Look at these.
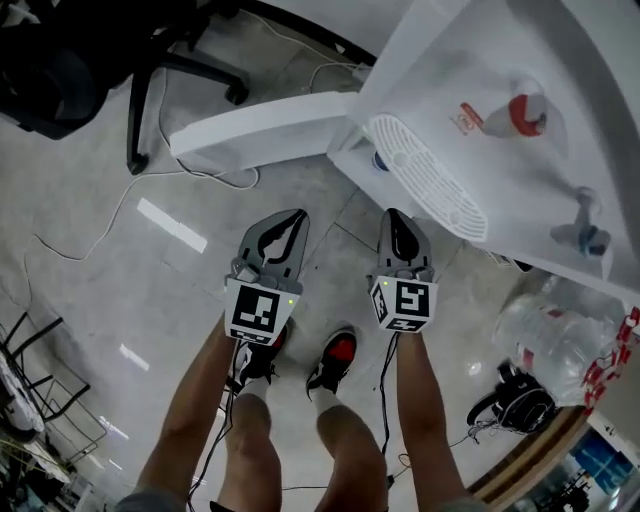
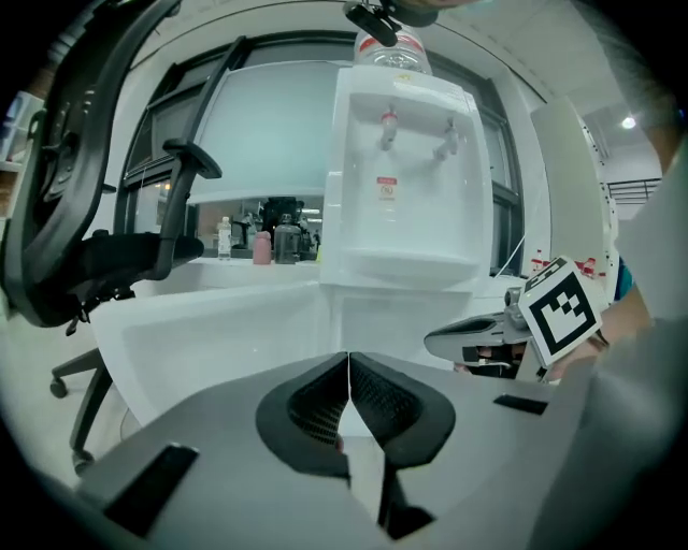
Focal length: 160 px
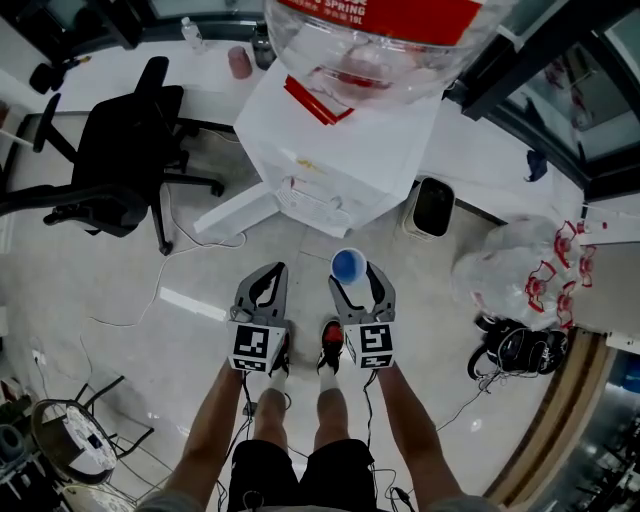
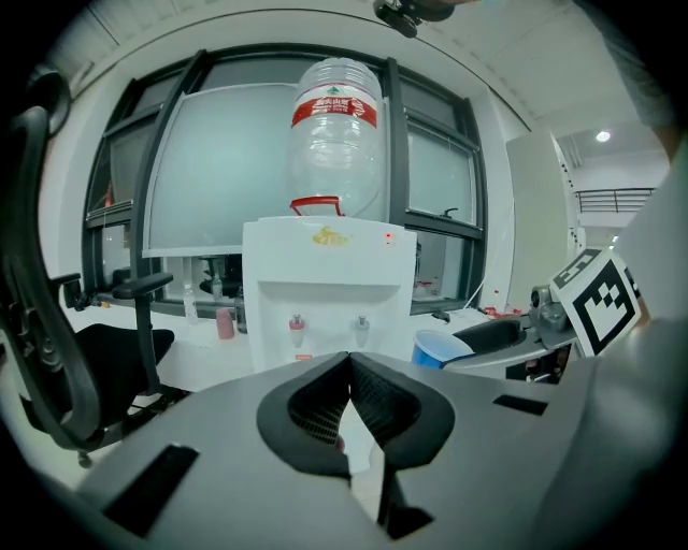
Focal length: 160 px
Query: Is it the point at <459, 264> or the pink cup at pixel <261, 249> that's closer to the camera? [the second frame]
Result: the point at <459, 264>
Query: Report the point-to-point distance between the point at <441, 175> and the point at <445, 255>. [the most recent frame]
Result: ~69.8 centimetres
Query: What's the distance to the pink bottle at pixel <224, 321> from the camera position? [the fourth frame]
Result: ~60.0 centimetres
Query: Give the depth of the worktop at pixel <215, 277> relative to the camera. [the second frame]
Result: ~51.6 centimetres
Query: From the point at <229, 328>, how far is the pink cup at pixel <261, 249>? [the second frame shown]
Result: ~50.9 centimetres
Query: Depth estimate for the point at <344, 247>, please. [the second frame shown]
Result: ~23.0 centimetres
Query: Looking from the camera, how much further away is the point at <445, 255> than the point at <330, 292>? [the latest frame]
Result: ~106.9 centimetres
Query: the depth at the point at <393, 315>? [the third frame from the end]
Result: ~29.0 centimetres
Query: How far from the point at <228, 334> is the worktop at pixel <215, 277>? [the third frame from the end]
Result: ~49.3 centimetres
